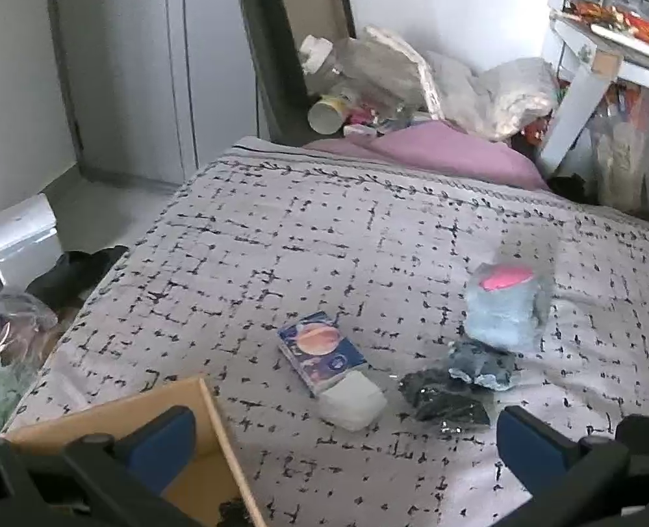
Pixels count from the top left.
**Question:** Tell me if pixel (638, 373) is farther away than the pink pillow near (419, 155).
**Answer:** No.

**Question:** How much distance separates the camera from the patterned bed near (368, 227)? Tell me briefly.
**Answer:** Somewhere near 56.2 cm.

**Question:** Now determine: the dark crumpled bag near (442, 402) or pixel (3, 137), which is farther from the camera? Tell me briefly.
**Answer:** Pixel (3, 137) is more distant.

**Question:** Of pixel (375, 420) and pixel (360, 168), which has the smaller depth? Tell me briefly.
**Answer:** Pixel (375, 420) is the nearer one.

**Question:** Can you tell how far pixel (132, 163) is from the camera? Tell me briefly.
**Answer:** Somewhere near 148.5 cm.

